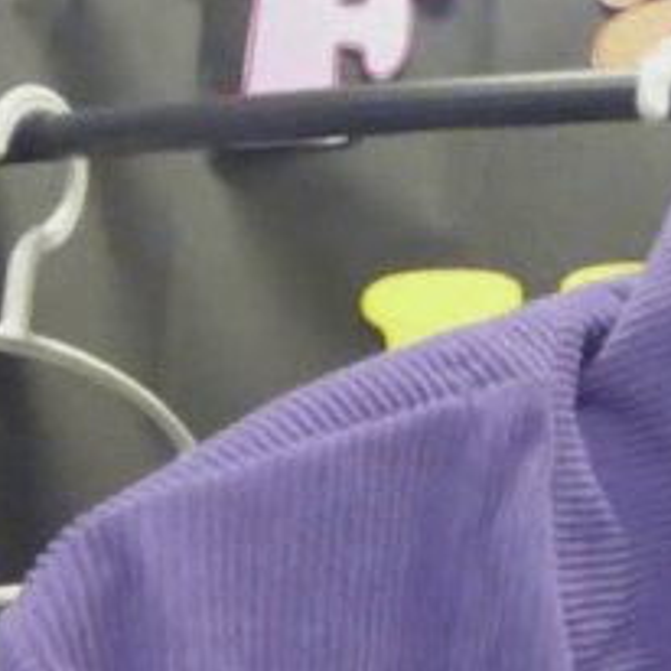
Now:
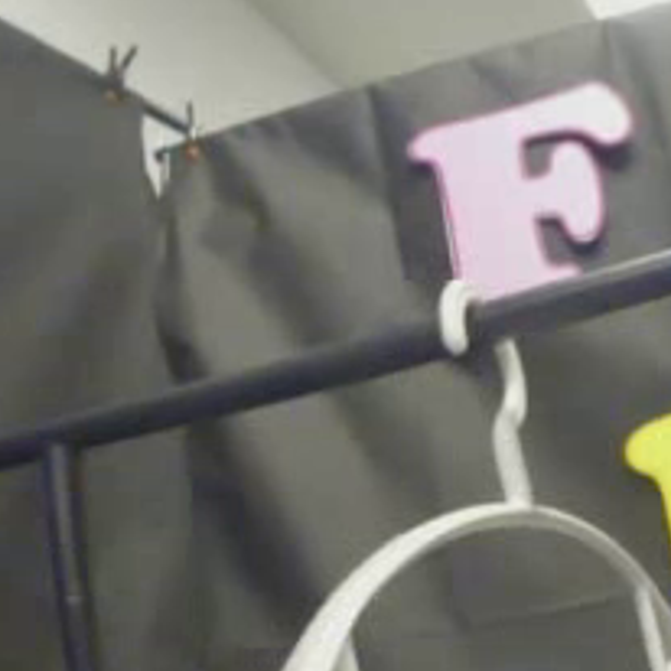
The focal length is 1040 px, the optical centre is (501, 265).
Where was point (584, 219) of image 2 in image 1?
[386, 57]
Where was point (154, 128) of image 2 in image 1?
out of view
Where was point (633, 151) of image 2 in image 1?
[455, 1]
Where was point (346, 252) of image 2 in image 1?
[148, 43]
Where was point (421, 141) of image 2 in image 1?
out of view
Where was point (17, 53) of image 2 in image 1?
out of view
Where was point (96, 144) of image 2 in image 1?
out of view
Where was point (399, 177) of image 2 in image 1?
out of view
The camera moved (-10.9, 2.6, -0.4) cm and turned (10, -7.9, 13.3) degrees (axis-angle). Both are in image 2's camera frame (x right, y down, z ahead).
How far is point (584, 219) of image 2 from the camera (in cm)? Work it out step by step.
In image 1: (386, 57)
Lens distortion: too large to triangulate
Estimated depth ≈ 118.3 cm
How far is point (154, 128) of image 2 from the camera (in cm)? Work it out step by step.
In image 1: out of view, so can't triangulate
Estimated depth ≈ 152.4 cm
